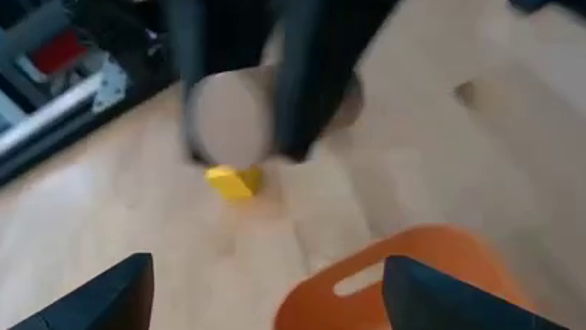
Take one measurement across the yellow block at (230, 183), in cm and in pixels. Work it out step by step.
True size ≈ 4.2 cm
Edge pixels: (210, 183), (261, 183)
Size in pixels = 261 - 210 = 51 px
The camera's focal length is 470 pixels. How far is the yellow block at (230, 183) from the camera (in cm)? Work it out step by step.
Distance = focal length × true size / size in pixels = 470 × 4.2 / 51 = 38.7 cm
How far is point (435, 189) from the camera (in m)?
0.299
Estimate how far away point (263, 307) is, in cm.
31.1
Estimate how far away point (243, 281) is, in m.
0.334
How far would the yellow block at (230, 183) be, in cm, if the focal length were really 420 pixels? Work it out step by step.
Distance = focal length × true size / size in pixels = 420 × 4.2 / 51 = 34.6 cm
